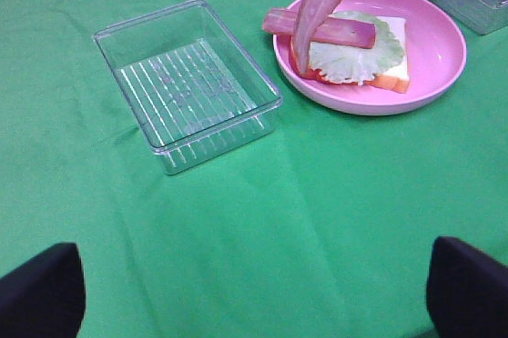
the bacon strip @ (339, 32) offset left or right: 10cm right
fingertip plane to the bacon strip @ (339, 32): 41cm
the bacon strip @ (339, 32) height off gripper centerline, wrist view: 2cm up
